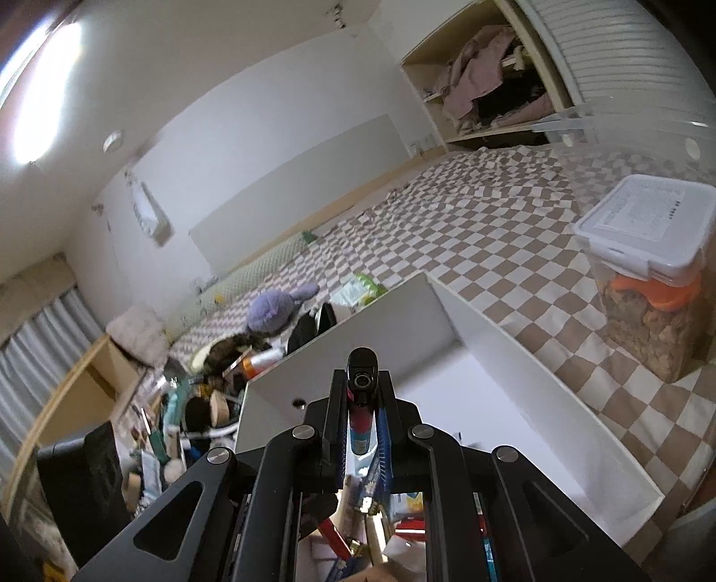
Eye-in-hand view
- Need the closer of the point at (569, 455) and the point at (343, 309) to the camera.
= point at (569, 455)
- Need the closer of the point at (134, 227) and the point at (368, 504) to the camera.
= point at (368, 504)
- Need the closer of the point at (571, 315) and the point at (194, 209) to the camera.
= point at (571, 315)
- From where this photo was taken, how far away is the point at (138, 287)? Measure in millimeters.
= 1159
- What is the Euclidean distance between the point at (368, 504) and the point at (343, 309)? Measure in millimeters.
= 254
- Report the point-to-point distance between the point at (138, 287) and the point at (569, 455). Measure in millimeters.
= 1727
